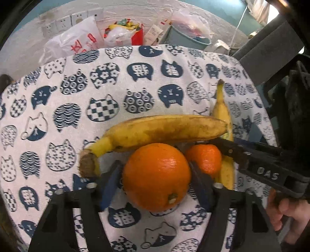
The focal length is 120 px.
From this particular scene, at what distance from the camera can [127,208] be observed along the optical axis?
0.365 feet

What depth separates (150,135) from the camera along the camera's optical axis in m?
0.105

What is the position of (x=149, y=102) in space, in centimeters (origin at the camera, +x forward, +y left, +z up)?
(15.4, 0.7, 3.8)

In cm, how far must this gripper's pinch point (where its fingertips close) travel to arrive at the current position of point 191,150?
4.3

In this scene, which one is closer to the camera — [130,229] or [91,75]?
[130,229]

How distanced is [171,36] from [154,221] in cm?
70.1

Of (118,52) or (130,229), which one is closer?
(130,229)

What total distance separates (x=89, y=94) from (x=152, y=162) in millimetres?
115

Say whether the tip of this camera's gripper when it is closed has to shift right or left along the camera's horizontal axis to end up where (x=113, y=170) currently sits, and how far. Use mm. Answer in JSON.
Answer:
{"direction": "left", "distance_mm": 34}

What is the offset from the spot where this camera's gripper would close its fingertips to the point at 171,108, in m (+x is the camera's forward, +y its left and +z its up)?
(0.032, -0.023, 0.066)

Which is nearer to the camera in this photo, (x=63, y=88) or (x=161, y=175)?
(x=161, y=175)

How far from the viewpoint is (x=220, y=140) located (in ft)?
0.421

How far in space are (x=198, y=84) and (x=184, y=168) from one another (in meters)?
0.139

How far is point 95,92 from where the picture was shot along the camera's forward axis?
0.132 m

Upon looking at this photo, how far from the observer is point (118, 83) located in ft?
0.464

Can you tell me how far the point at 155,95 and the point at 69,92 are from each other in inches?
4.67

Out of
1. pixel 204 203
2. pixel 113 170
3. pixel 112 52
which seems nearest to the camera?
pixel 204 203

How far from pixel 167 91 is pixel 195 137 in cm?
8.1

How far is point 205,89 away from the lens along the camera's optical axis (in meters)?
0.185

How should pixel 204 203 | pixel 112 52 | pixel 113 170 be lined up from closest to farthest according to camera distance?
pixel 204 203 → pixel 113 170 → pixel 112 52

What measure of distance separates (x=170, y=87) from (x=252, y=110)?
0.214 metres

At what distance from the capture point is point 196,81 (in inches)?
6.84

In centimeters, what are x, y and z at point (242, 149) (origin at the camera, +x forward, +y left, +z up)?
(9.7, -9.1, -2.0)

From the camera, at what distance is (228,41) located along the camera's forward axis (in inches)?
25.83

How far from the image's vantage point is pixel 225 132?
127 mm

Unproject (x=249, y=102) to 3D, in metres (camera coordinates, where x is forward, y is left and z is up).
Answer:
(0.213, -0.231, 0.070)

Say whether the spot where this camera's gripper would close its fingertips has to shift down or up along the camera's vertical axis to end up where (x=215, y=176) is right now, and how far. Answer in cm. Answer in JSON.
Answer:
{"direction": "down", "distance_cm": 2.0}
